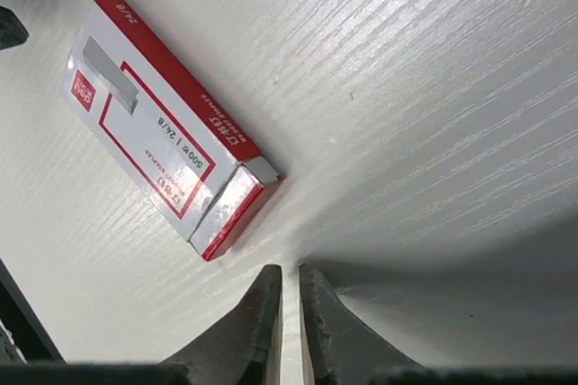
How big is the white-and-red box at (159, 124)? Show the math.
True span ≈ 7.8 cm
Edges: (77, 34), (247, 221)
Span in pixels = √((247 − 77)² + (221 − 34)²) = 253 px
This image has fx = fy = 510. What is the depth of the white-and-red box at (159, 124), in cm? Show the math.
Depth = focal length × true span ÷ span in pixels = 510 × 7.8 ÷ 253 = 15.7 cm
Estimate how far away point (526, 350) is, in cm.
12.2
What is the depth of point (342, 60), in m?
0.123
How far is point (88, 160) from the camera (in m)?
0.194
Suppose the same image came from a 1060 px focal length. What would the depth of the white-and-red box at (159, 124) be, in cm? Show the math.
Depth = focal length × true span ÷ span in pixels = 1060 × 7.8 ÷ 253 = 32.7 cm
